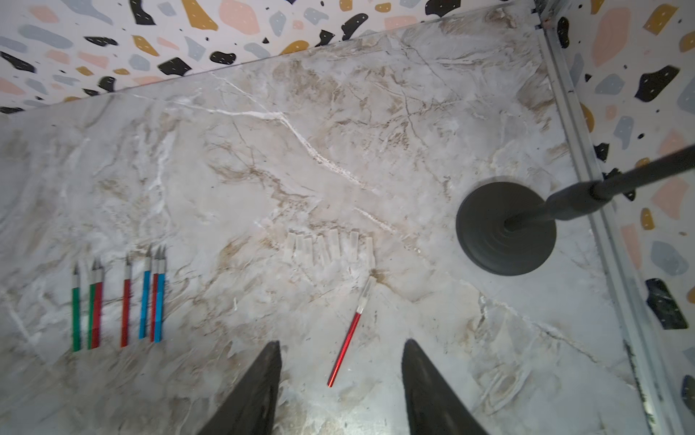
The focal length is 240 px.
Q1. Could you estimate how far the red capped knife at (x=353, y=324) is from the fingertips of the gripper (mm)?
A1. 243 millimeters

